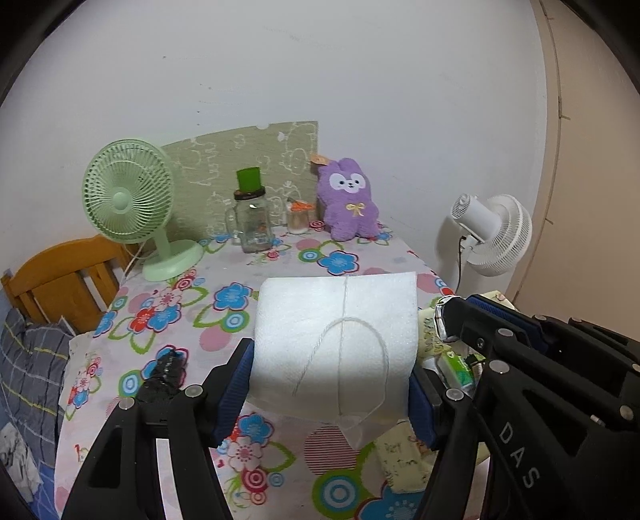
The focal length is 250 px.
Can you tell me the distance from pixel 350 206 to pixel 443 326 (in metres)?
0.469

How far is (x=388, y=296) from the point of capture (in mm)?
104

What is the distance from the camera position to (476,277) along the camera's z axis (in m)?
1.025

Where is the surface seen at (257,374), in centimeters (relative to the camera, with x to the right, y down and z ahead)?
(-2.8, 4.1, 9.8)

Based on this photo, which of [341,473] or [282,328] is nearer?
[282,328]

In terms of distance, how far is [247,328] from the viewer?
35.4 cm

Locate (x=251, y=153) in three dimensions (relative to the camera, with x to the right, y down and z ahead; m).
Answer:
(-0.179, -0.316, 0.541)

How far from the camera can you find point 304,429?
22.8 cm

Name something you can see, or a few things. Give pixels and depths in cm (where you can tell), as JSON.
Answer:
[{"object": "folded white foam sheet", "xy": [336, 340], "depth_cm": 9.7}, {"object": "green desk fan", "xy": [132, 200], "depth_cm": 32.5}, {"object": "purple plush bunny", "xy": [350, 200], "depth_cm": 54.6}, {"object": "small jar", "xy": [298, 218], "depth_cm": 58.7}, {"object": "wooden chair", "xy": [60, 276]}]

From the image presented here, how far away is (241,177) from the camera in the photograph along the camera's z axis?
45.7cm

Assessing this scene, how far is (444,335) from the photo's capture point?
118 mm

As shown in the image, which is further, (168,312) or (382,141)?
(382,141)

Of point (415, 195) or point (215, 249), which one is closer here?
point (215, 249)

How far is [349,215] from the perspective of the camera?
54.7 cm

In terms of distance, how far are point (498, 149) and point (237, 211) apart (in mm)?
938

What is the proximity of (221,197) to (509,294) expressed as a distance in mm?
1423

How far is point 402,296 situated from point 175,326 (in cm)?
38.5

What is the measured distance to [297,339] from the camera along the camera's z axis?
0.101 m
